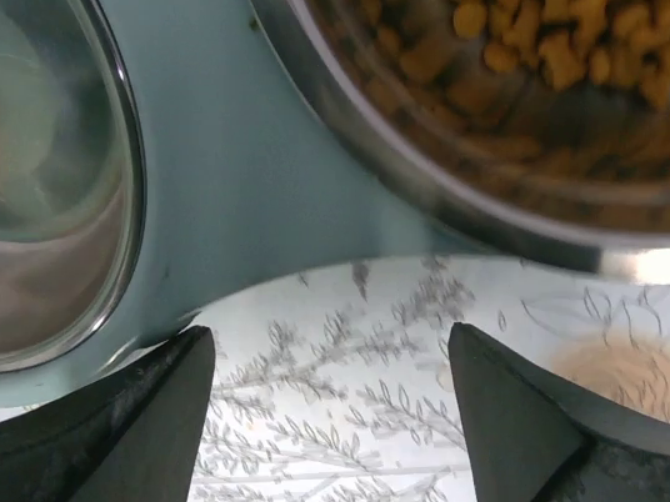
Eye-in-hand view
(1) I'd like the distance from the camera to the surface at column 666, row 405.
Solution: 0.164m
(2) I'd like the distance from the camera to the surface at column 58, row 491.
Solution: 0.067m
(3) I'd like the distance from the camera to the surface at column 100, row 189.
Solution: 0.145m
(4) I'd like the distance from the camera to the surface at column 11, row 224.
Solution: 0.151m
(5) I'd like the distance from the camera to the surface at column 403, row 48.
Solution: 0.120m
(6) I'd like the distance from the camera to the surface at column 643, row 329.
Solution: 0.154m
